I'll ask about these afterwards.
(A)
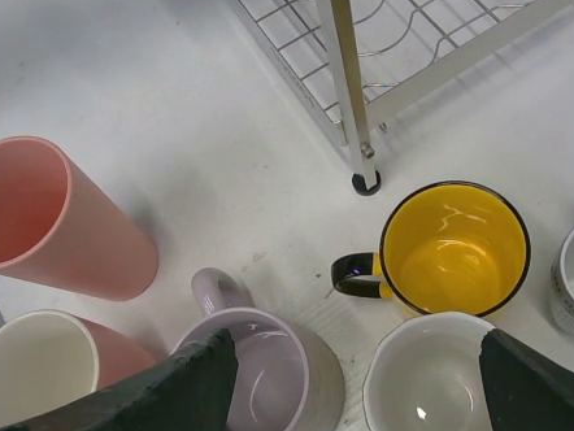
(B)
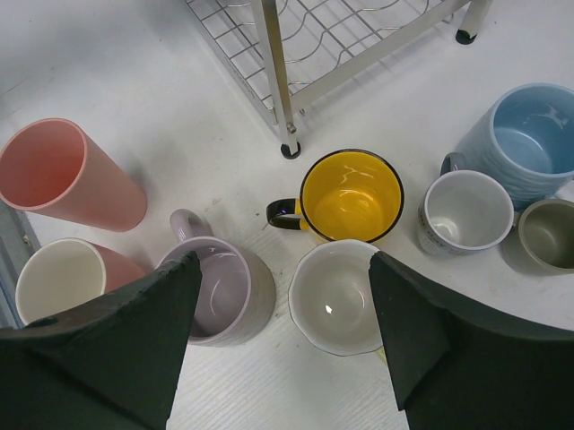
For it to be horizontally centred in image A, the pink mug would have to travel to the right.
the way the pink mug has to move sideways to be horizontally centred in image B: right.
